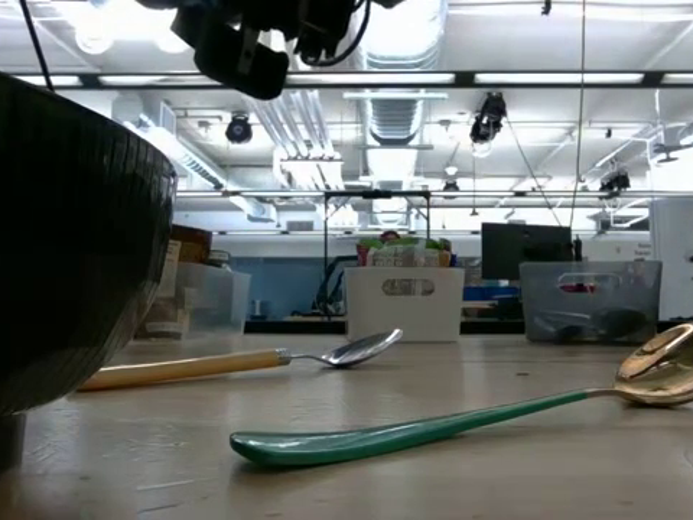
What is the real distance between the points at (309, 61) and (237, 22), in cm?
7.1
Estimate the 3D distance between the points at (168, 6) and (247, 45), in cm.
16.4
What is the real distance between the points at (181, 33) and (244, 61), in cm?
13.0
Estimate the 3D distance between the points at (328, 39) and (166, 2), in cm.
16.4
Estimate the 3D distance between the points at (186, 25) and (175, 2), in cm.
3.6
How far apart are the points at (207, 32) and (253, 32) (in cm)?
3.6
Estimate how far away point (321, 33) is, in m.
0.382
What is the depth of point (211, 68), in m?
0.315
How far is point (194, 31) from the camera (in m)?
0.421
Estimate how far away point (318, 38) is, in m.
0.385
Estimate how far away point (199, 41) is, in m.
0.318
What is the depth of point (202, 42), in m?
0.312
